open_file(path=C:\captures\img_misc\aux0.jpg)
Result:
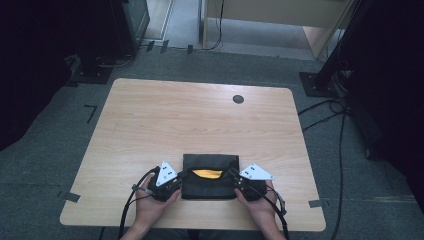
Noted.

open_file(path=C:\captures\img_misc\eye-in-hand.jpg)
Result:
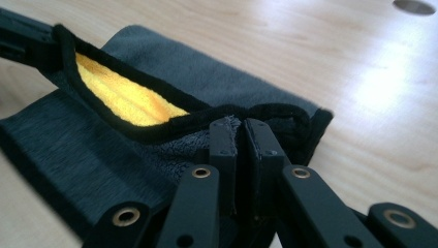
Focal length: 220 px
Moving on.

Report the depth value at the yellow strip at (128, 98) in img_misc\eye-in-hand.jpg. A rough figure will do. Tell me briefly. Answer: 163 mm.
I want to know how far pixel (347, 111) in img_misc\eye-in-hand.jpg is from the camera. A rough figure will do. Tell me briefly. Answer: 183 mm from the camera.
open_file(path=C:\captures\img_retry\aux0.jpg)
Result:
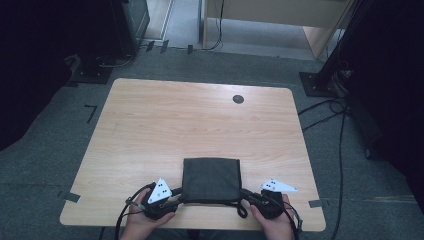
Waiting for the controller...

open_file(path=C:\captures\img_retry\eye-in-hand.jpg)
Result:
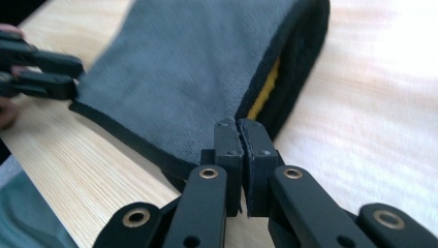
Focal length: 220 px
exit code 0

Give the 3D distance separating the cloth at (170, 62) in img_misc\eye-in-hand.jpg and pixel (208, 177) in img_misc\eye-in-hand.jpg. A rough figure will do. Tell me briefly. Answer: Best guess: 152 mm.
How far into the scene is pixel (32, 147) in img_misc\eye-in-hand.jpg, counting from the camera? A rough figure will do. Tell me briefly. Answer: 161 mm from the camera.
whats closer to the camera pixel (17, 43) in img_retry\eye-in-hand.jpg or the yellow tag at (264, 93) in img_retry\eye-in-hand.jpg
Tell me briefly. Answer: The yellow tag at (264, 93) in img_retry\eye-in-hand.jpg, it seems.
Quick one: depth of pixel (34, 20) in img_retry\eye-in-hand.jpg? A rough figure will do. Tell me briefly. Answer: Maybe 424 mm.
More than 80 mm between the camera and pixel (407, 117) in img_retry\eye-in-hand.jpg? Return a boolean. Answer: true
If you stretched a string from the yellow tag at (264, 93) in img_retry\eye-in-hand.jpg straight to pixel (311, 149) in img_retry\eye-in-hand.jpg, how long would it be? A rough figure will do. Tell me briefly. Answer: About 42 mm.
